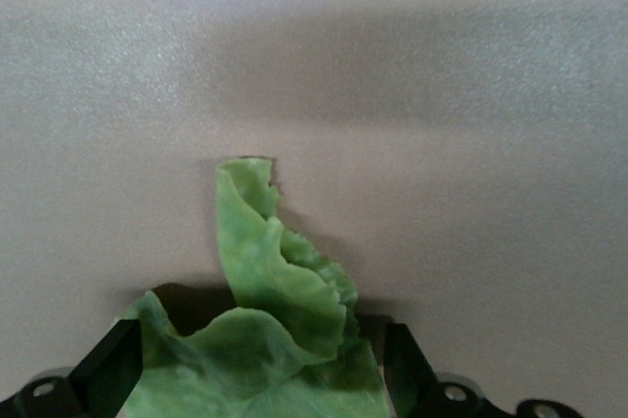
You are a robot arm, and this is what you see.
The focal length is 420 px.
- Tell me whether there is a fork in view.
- No, there isn't.
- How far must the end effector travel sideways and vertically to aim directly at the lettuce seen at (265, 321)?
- Right 0.003 m and up 0.026 m.
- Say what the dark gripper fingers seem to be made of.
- They seem to be made of black plastic.
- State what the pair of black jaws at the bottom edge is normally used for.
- Gripping and holding objects.
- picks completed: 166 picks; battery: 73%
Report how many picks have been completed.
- 166 picks
